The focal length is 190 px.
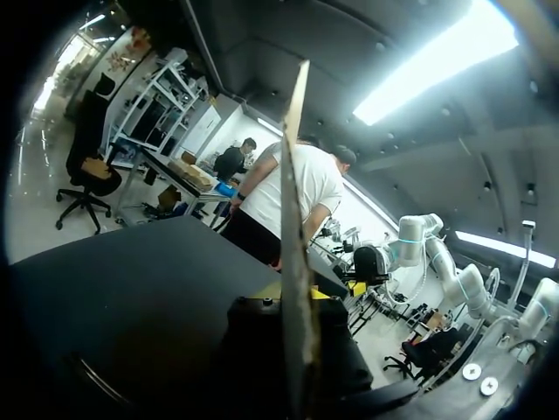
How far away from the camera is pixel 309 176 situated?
1.060 meters

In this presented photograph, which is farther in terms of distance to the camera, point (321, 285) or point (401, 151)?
point (401, 151)

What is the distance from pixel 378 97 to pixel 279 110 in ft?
10.712

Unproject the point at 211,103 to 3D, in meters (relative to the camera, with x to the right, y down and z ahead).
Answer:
(-1.545, -2.288, 2.999)

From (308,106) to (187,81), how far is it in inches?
108.67

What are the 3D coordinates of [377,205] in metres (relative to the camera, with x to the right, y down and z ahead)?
(2.532, -0.313, 4.747)

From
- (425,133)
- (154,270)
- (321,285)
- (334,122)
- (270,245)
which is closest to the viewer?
(154,270)

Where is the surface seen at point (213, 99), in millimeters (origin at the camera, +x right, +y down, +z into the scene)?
(-1582, -2492, 3111)

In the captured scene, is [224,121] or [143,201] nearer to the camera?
[143,201]

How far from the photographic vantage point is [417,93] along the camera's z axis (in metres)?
1.064

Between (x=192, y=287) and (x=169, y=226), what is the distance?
10.45 inches

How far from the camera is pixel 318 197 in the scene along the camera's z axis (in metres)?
1.095

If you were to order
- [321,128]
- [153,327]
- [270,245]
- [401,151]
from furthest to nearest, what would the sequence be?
1. [321,128]
2. [401,151]
3. [270,245]
4. [153,327]

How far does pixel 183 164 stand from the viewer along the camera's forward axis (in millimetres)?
1370

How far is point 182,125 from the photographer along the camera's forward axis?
2733 mm

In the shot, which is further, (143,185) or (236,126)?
(236,126)

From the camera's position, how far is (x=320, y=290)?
4.172 feet

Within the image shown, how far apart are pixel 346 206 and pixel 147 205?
4.652 meters

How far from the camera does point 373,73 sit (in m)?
1.831

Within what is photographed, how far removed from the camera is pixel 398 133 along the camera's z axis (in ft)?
8.947

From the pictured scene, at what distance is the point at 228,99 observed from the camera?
3764mm

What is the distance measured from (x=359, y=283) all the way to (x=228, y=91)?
16.237ft

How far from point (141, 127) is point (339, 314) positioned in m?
3.068
